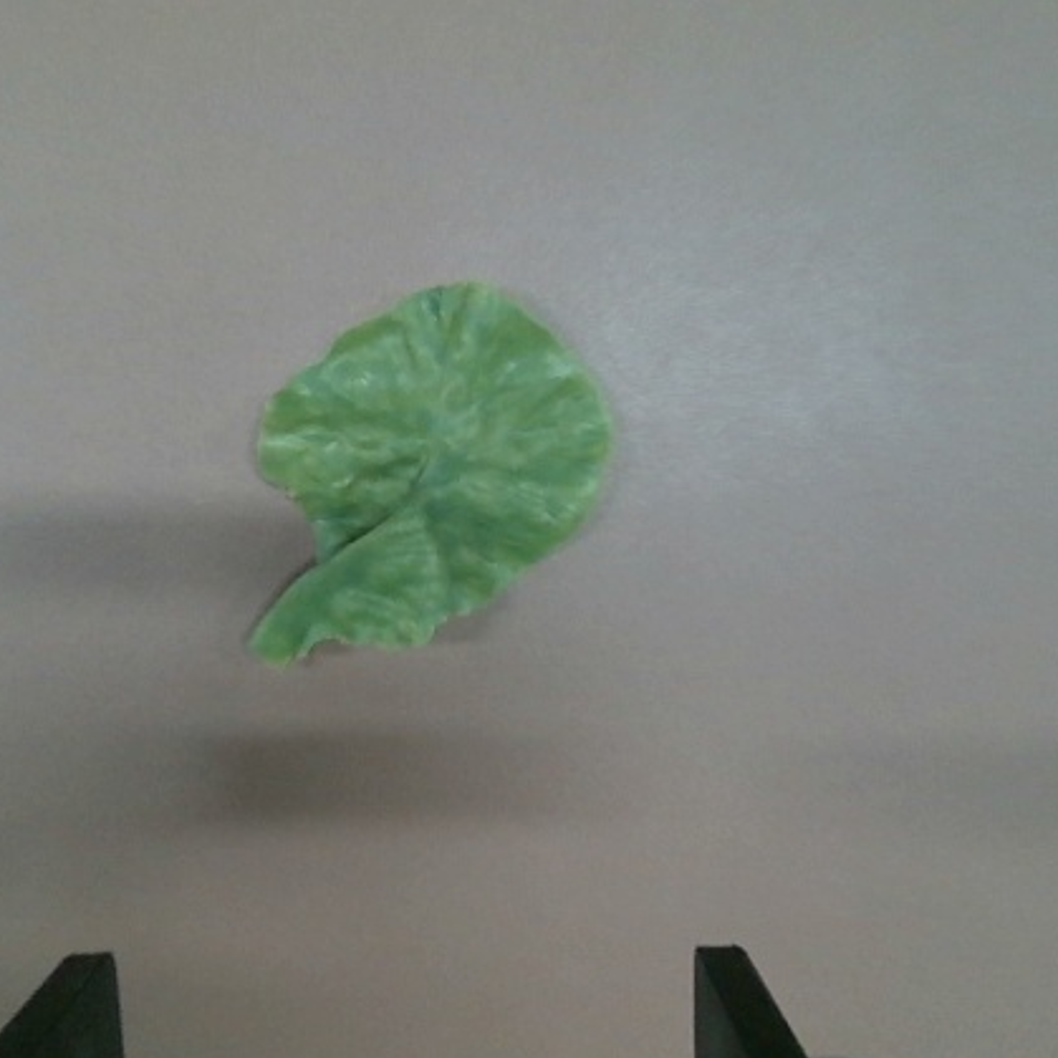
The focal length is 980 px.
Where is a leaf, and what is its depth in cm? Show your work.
Position in the image: (443, 445)
Opposite edges: (307, 371), (491, 599)
Span in the image = √((491 − 307)² + (599 − 371)²) = 293 px
Real span ≈ 10.0 cm
Depth = focal length × real span / span in the image = 980 × 10.0 / 293 = 33.4 cm
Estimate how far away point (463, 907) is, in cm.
36.5
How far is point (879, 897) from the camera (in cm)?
36.0
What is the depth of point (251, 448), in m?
0.339
